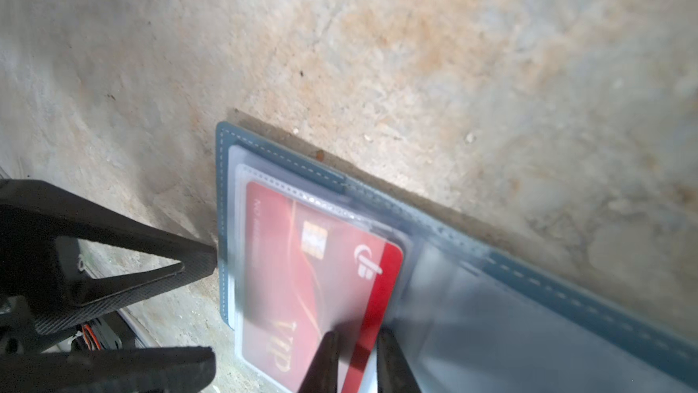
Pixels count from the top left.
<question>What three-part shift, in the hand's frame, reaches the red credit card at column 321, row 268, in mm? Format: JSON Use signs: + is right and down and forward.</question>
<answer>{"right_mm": -10, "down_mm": -27, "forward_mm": 7}</answer>
